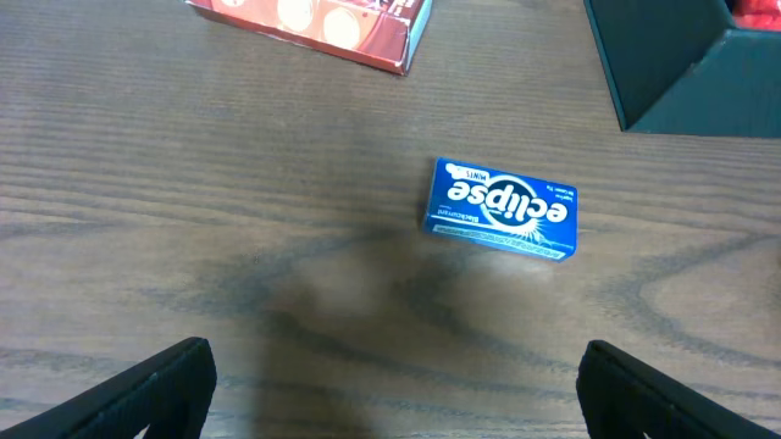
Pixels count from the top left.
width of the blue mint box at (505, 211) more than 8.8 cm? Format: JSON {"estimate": false}
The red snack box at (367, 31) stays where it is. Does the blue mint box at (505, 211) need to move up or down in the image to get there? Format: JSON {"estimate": "up"}
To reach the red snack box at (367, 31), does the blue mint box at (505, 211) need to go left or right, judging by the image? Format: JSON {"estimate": "left"}
